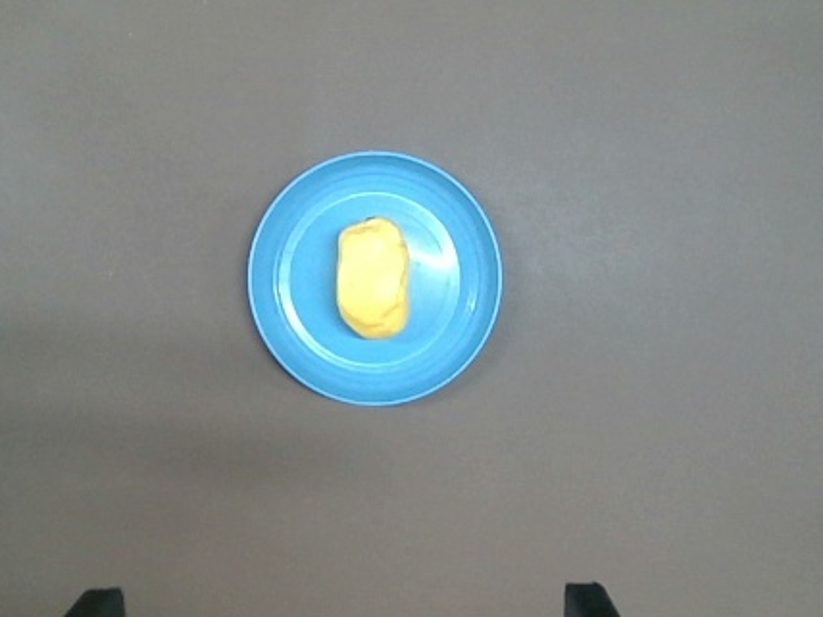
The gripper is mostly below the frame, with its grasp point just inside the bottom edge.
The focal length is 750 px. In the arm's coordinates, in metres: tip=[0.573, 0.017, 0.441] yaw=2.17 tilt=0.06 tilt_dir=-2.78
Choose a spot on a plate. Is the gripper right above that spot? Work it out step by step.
Plate: at (341, 364)
Spot straight below the gripper: (368, 372)
Gap right in the image ≈ -0.022 m
Gap up in the image ≈ 0.007 m
Image right, in the arm's axes = (cos(yaw), sin(yaw)) = (cos(2.17), sin(2.17)) = (-0.564, 0.826)
Image up, in the arm's axes = (-sin(yaw), cos(yaw)) = (-0.826, -0.564)
Move = gap right * image right + gap up * image up = -0.022 * (-0.564, 0.826) + 0.007 * (-0.826, -0.564) = (0.007, -0.022) m
Goal = tip + move = (0.573, 0.017) + (0.007, -0.022) = (0.580, -0.005) m
Length of the move = sqrt(0.007^2 + (-0.022)^2) = 0.023 m
Lined up (within 0.02 m)? 0.023 >= 0.02, so no
